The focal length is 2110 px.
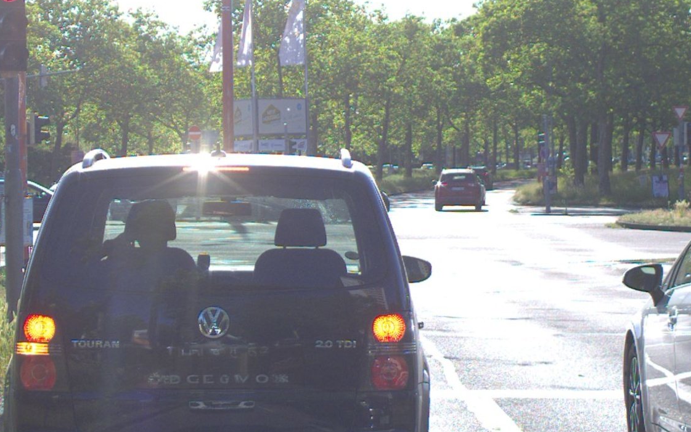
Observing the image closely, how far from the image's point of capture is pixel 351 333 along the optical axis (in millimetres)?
8026

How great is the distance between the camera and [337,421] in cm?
798

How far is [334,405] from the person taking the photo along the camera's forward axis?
805 cm

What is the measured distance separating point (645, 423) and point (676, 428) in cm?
74

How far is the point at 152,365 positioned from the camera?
7779 mm

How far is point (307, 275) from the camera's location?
8040 millimetres

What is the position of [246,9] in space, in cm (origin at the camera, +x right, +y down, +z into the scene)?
(-370, -771, 7930)

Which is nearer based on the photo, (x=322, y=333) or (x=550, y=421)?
(x=322, y=333)

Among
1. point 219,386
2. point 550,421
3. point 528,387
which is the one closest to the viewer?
point 219,386

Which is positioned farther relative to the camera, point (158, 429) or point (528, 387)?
point (528, 387)

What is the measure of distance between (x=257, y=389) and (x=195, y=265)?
1.73 metres

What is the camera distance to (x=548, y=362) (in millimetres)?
18079

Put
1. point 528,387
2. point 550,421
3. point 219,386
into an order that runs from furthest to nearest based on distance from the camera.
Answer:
point 528,387 > point 550,421 > point 219,386

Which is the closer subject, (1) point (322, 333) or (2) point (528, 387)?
(1) point (322, 333)

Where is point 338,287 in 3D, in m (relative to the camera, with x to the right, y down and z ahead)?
(-0.03, 0.33, 9.67)

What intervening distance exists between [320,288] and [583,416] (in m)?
6.07

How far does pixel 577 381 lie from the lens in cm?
1624

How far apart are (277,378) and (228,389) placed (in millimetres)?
193

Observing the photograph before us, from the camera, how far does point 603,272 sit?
35769mm

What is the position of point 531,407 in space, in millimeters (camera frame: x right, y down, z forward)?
(1254, 1278, 14279)

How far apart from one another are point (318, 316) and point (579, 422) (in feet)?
18.9

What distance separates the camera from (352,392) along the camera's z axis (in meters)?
7.97

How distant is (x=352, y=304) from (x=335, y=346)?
23cm
